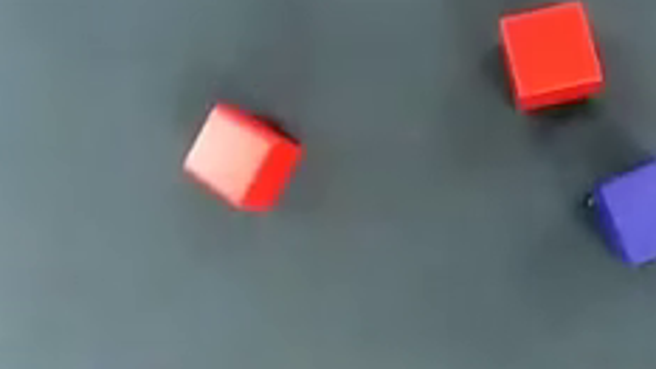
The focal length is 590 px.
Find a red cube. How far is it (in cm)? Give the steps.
Position in the image: (243, 159)
Edge pixels: (221, 195), (263, 121)
Apparent span = sqrt((263 - 221)^2 + (195 - 121)^2) = 85 px
Real span: about 3.2 cm
Distance = focal length * real span / apparent span = 590 * 3.2 / 85 = 22.2 cm
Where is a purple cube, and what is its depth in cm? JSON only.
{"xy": [648, 215], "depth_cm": 18.6}
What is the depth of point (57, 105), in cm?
27.6
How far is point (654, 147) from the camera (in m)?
0.214
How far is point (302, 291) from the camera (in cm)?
24.3
